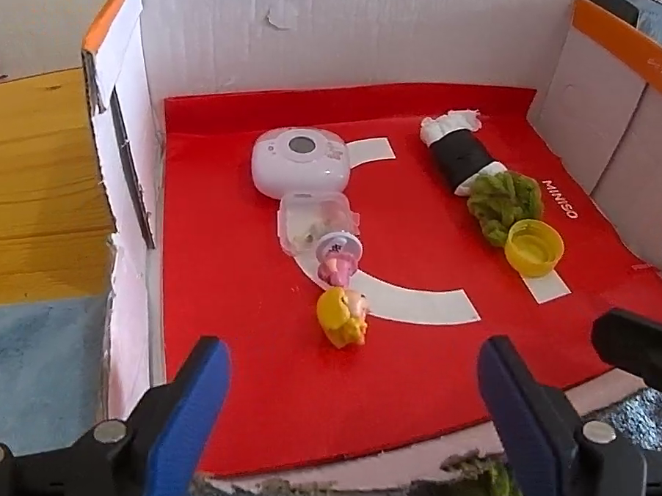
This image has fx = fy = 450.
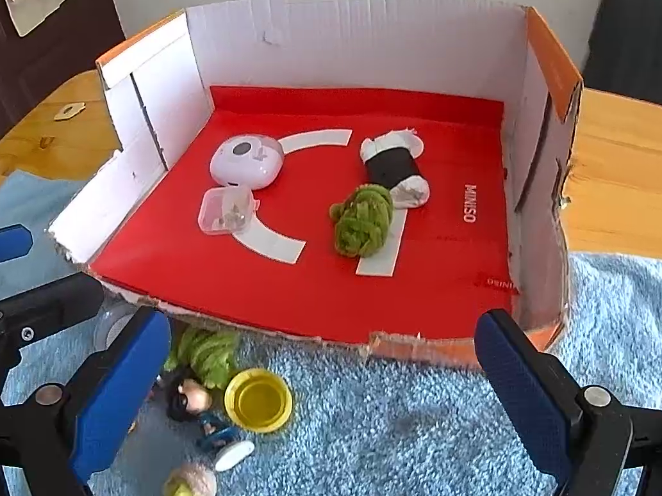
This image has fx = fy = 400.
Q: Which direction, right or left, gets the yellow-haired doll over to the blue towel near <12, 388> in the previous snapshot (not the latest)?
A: left
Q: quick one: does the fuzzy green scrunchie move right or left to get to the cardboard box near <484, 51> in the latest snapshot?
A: right
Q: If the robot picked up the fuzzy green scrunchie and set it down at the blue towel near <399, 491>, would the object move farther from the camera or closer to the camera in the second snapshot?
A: closer
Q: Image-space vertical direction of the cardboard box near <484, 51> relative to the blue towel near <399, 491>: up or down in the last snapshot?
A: up
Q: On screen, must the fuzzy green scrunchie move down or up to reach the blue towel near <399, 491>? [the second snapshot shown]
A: down
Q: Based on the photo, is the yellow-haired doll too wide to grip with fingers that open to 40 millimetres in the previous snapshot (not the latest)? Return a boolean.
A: false
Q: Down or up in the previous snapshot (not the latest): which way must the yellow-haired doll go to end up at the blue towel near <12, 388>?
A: down
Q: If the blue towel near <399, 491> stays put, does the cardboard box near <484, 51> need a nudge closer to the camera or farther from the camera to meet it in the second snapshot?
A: closer
